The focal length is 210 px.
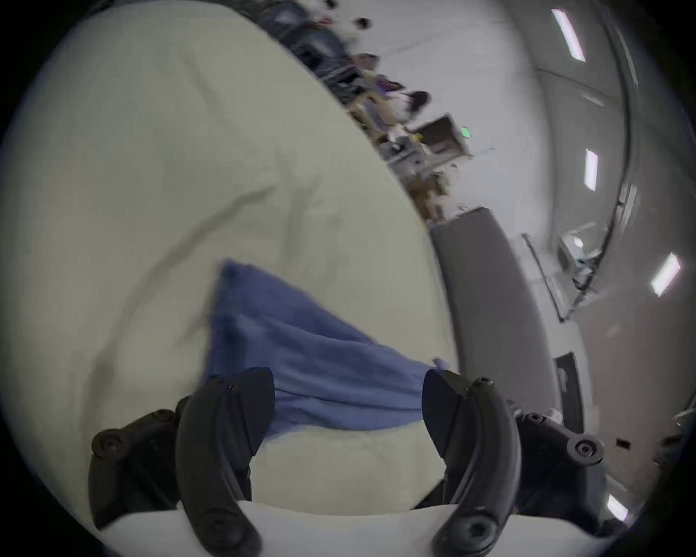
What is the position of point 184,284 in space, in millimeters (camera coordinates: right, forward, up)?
(-132, 137, -4)

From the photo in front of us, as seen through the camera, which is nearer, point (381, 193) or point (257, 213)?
point (257, 213)

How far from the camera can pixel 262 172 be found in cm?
24.9

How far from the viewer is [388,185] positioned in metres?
0.89

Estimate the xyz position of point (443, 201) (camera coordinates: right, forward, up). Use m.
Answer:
(3.341, 6.583, 2.688)

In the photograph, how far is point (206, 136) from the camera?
0.18 m

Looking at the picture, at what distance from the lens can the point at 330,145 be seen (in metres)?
0.49

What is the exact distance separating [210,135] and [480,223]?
1515 millimetres

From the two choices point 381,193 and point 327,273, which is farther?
point 381,193

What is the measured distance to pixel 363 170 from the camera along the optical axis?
2.122 ft

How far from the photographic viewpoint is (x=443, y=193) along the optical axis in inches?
220.51

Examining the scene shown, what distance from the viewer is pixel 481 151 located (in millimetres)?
4777

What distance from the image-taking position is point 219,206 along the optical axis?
184mm

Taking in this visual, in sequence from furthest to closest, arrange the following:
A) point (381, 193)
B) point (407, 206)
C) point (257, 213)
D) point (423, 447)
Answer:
1. point (407, 206)
2. point (381, 193)
3. point (423, 447)
4. point (257, 213)

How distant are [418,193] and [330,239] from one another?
606.5 cm

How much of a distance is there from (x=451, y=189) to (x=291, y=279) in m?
7.48

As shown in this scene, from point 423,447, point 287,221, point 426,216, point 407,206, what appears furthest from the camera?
point 426,216

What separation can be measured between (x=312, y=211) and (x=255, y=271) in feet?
0.55

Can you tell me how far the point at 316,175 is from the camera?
14.56 inches

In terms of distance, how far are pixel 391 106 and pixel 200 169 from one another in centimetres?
267.6

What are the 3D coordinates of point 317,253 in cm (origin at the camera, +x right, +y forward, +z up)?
(-4.4, 29.9, 3.6)

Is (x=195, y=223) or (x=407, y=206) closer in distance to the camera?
(x=195, y=223)

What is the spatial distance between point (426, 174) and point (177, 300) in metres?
7.04
